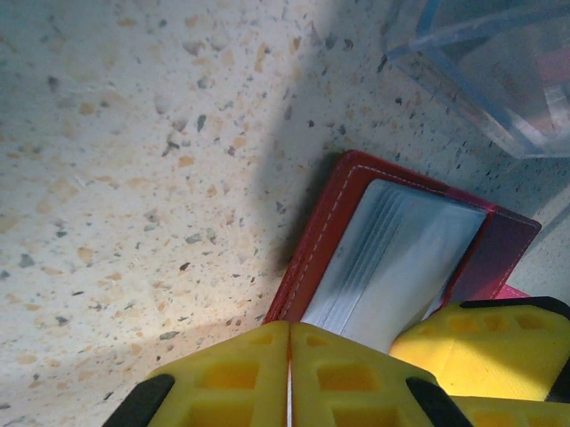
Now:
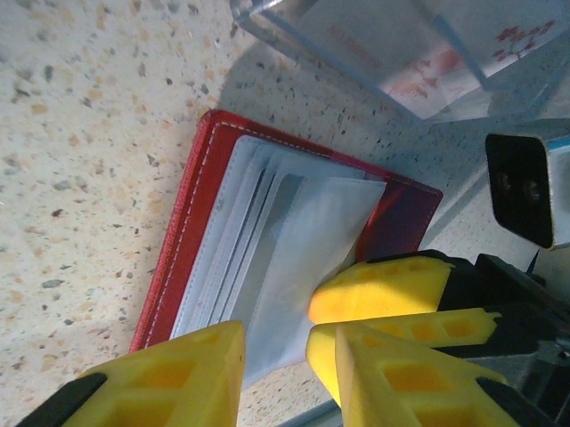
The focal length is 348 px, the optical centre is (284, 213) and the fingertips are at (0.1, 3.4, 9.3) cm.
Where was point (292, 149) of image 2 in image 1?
[414, 189]
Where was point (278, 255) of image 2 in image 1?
[372, 297]
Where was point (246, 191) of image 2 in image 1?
[366, 236]
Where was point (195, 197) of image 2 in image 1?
[319, 243]
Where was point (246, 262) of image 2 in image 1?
[346, 312]
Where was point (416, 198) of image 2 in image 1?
[513, 231]
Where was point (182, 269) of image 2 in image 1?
[292, 318]
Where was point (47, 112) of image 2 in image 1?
[193, 164]
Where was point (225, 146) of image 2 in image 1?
[357, 189]
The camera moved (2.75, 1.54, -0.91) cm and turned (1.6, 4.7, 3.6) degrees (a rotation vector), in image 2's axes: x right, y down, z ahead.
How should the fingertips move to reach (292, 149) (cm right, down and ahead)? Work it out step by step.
Match in image 1: (414, 189)
Lens distortion: small
Corrected for the turn = (414, 189) rotated by (-1.6, -4.7, -3.6) degrees = (381, 192)
Disparity in x = 381 − 292 = 89 px
Pixels from centre = 381 − 284 = 97 px
Depth = (focal length × move right − pixels from centre × move ahead) ÷ disparity = (348 × 2.75 − 97 × (-0.91)) ÷ 89 = (957 − (-88.27)) ÷ 89 = 1045.27 ÷ 89 = 11.7 cm
Right of the camera = (x − centre x) × depth ÷ focal length = (292 − 284) × 11.7 ÷ 348 = 0.3 cm
Down from the camera = (y − centre y) × depth ÷ focal length = (149 − 213) × 11.7 ÷ 348 = -2.2 cm
Offset = (right, down, depth) − fingertips = (0.3, -2.2, 11.7) − (0.1, 3.4, 9.3) = (0.2, -5.6, 2.4) cm
Would the fingertips close on that exact spot? no
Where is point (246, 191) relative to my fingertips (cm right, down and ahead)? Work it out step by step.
Match in image 1: (366, 236)
Lens distortion: small
Corrected for the turn = (366, 236) rotated by (-1.6, -4.7, -3.6) degrees = (338, 241)
Disparity in x = 338 − 246 = 92 px
Pixels from centre = 338 − 284 = 54 px
Depth = (focal length × move right − pixels from centre × move ahead) ÷ disparity = (348 × 2.75 − 54 × (-0.91)) ÷ 92 = (957 − (-49.14)) ÷ 92 = 1006.14 ÷ 92 = 10.9 cm
Right of the camera = (x − centre x) × depth ÷ focal length = (246 − 284) × 10.9 ÷ 348 = -1.2 cm
Down from the camera = (y − centre y) × depth ÷ focal length = (191 − 213) × 10.9 ÷ 348 = -0.7 cm
Offset = (right, down, depth) − fingertips = (-1.2, -0.7, 10.9) − (0.1, 3.4, 9.3) = (-1.3, -4.1, 1.6) cm
Would the fingertips close on that exact spot? no
